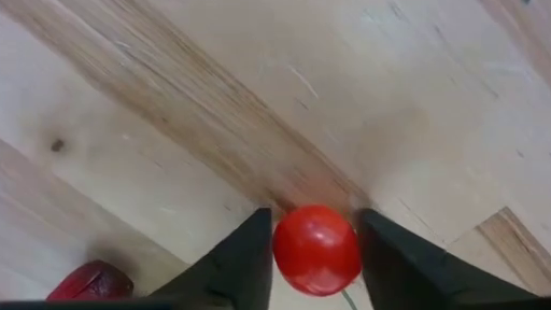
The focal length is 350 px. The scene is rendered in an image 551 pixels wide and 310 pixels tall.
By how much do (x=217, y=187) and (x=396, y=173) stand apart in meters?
0.05

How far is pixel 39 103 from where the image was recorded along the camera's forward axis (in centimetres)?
9.6

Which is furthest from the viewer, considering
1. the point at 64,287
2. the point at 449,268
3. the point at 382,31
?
the point at 64,287

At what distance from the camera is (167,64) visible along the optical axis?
91 millimetres

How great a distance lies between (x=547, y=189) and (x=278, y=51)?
9.2 cm

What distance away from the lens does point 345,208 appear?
0.11m

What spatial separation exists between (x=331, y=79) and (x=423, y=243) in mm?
46

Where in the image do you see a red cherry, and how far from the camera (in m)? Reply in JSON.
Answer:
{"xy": [316, 251], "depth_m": 0.096}

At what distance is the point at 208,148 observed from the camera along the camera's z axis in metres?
0.10

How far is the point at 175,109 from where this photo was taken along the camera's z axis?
0.315ft

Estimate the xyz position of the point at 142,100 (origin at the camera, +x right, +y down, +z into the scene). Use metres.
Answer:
(-0.035, -0.014, 0.095)

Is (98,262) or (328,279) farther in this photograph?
(98,262)

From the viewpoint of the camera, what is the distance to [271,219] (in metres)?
0.10

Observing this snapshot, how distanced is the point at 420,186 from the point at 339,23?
53 mm

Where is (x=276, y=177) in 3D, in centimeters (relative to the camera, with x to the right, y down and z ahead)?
(0.0, 0.7, 10.4)

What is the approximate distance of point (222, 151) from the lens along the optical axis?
0.10m

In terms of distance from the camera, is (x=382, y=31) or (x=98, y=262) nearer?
(x=382, y=31)

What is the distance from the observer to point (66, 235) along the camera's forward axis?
114 mm
